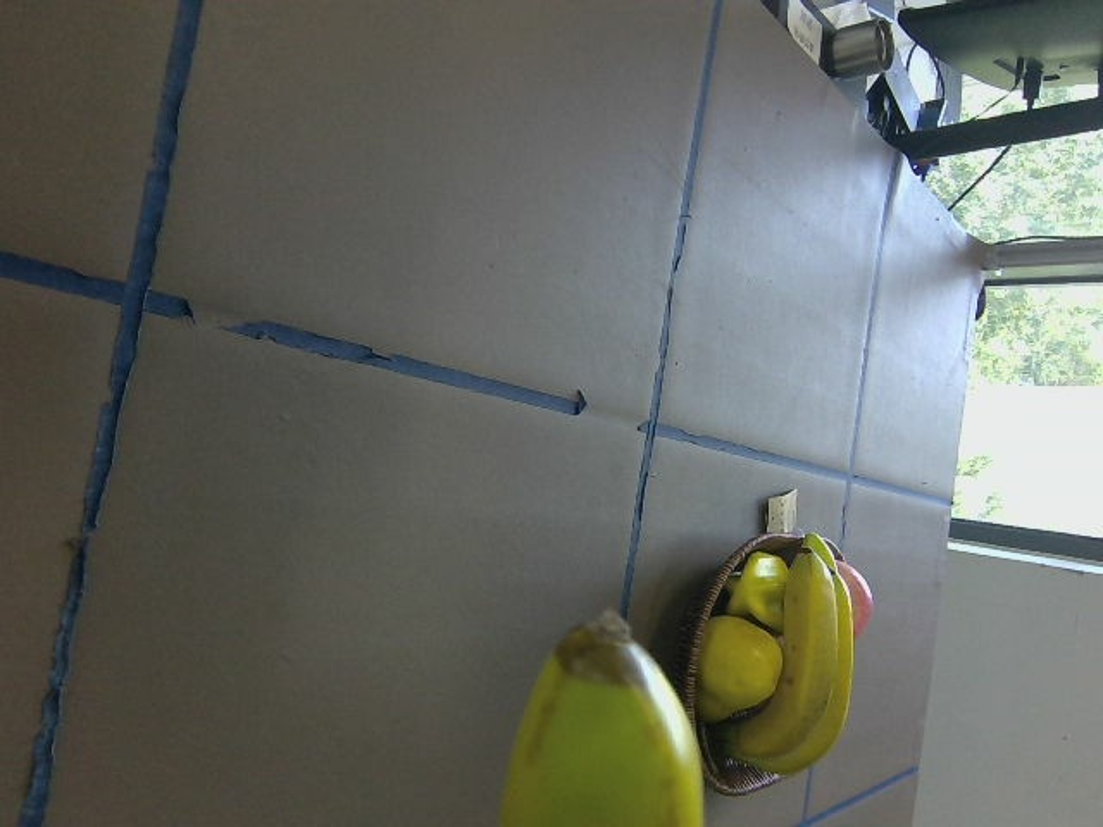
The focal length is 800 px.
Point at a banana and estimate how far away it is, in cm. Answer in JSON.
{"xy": [771, 733], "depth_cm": 63.4}
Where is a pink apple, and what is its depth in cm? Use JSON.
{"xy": [859, 595], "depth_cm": 76.2}
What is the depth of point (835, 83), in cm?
84.6
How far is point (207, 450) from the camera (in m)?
0.38
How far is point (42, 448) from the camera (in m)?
0.33
